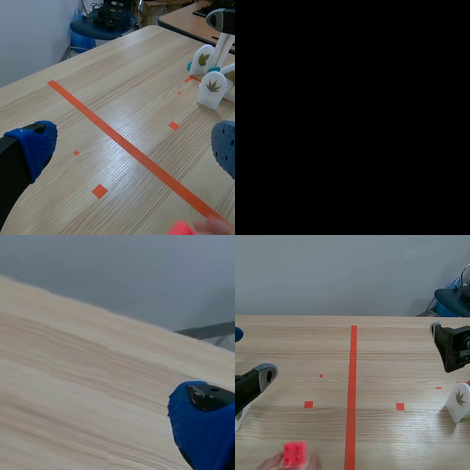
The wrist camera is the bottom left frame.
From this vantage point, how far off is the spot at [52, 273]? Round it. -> 1.15 meters.
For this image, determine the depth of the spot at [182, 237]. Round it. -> 1.27 meters.
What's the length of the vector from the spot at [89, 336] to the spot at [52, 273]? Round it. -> 0.73 meters.
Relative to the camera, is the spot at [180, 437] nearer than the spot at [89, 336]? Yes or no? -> Yes.
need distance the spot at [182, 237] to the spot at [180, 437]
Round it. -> 1.24 meters.
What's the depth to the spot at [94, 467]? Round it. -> 0.35 meters.
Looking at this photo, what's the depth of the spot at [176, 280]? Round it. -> 1.41 meters.
